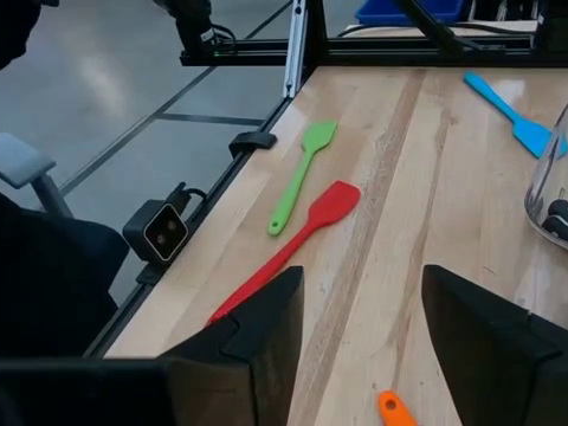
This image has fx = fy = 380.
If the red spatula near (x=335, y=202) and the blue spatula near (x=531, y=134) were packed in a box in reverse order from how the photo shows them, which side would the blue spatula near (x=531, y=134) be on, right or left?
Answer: left
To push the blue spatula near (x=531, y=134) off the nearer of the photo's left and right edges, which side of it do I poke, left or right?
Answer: left
